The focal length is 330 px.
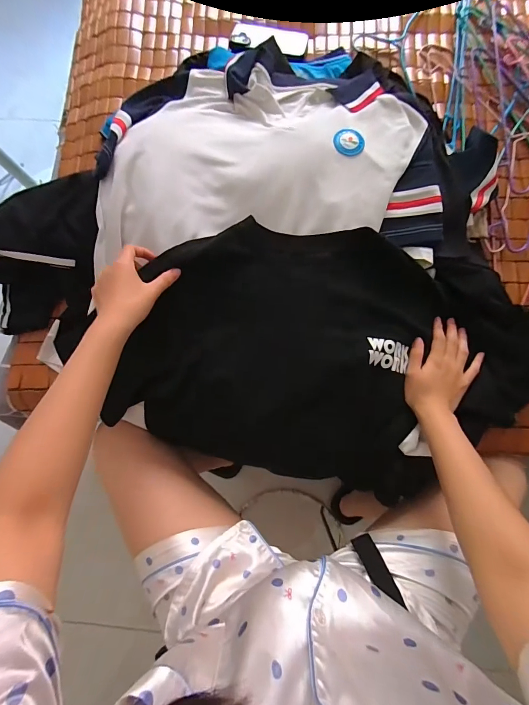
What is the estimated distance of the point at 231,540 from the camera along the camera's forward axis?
0.478 metres

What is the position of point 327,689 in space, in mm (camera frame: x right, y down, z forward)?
(42, 225, 222)

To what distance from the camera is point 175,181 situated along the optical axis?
0.488m

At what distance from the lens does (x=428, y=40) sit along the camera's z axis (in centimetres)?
65.4

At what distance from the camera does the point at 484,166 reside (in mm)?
532

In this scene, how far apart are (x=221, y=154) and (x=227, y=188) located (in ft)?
0.180

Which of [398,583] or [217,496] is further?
[217,496]

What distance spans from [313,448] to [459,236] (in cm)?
41.2

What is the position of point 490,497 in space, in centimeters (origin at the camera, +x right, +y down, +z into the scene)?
(24.9, 15.9, 36.5)

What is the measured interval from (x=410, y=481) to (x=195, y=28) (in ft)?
3.148

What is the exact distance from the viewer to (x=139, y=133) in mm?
505

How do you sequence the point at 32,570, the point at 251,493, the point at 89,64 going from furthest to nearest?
the point at 251,493 → the point at 89,64 → the point at 32,570

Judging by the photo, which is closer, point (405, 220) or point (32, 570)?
point (32, 570)

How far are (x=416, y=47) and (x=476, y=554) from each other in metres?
0.876

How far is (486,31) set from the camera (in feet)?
2.032

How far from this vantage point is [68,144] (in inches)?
25.50

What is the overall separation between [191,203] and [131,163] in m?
0.106

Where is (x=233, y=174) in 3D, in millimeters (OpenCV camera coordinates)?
(-47, -270, 504)

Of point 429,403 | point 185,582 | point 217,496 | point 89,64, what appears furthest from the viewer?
point 89,64

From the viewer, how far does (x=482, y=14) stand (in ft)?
2.035

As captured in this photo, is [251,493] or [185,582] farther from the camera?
[251,493]

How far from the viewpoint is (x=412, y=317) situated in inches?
20.40

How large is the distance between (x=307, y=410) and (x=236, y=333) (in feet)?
0.522
